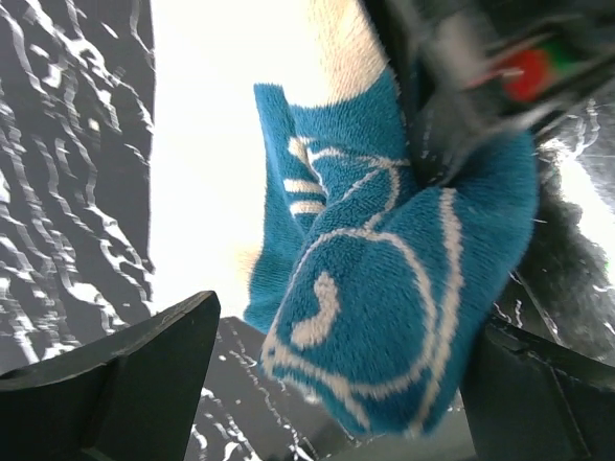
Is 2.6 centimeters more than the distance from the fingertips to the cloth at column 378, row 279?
no
